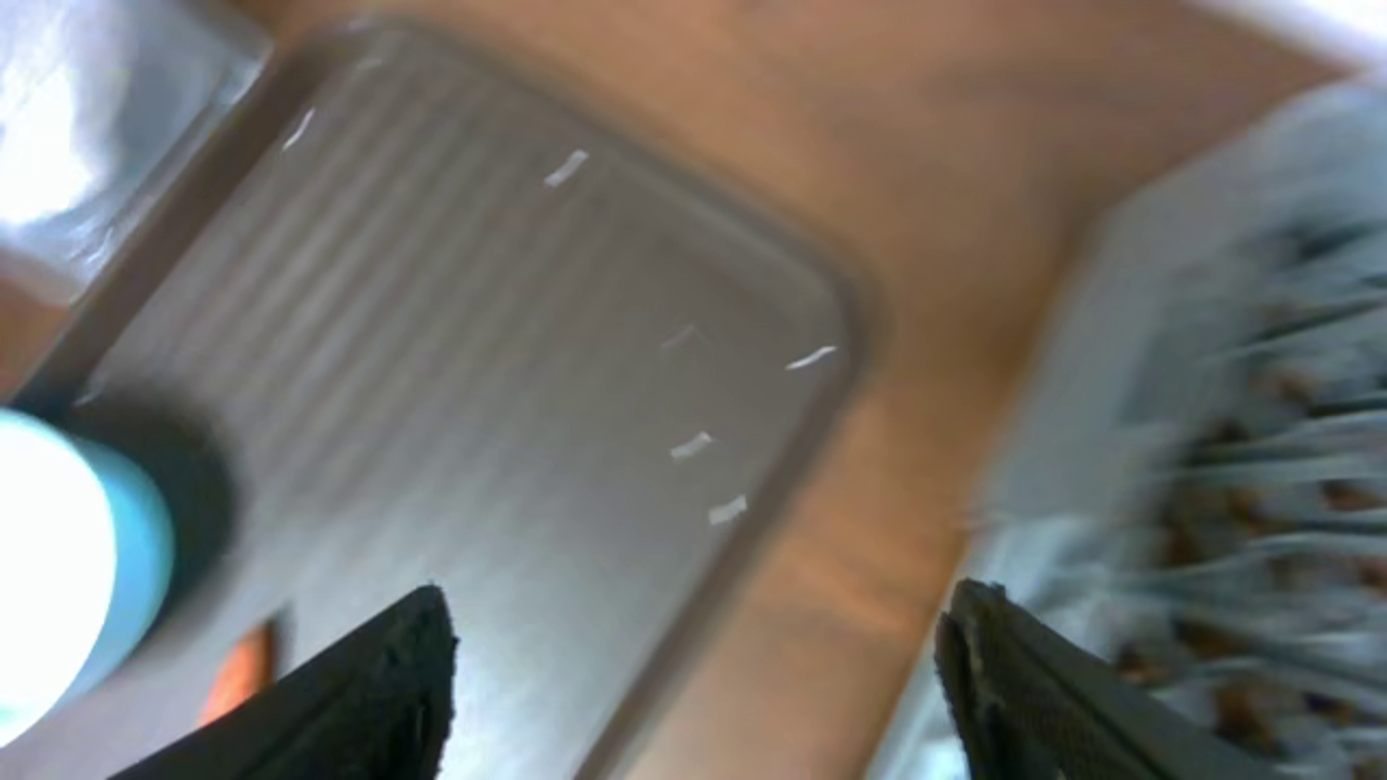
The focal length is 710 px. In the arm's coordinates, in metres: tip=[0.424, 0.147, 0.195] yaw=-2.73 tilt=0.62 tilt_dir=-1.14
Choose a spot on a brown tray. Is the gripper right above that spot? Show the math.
Brown tray: at (460, 356)
Where the gripper would land: (695, 565)
Gap right in the image: about -0.101 m
Gap up in the image: about 0.088 m
Image right, in the arm's axes = (cos(yaw), sin(yaw)) = (cos(-2.73), sin(-2.73)) = (-0.916, -0.400)
Image up, in the arm's axes = (-sin(yaw), cos(yaw)) = (0.400, -0.916)
Move = gap right * image right + gap up * image up = -0.101 * (-0.916, -0.400) + 0.088 * (0.400, -0.916) = (0.128, -0.040) m
New position = tip + move = (0.424, 0.147) + (0.128, -0.040) = (0.552, 0.107) m
Length of the move = sqrt(0.128^2 + (-0.040)^2) = 0.134 m
Lined up (within 0.02 m)? 0.134 >= 0.02, so no
